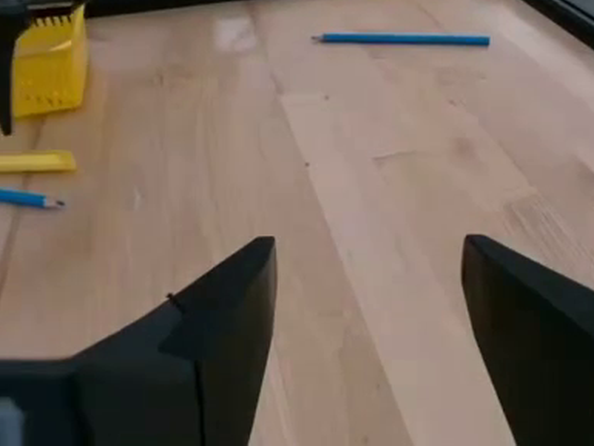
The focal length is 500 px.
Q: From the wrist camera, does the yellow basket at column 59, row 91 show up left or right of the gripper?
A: left
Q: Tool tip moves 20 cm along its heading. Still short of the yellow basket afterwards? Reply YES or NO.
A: YES
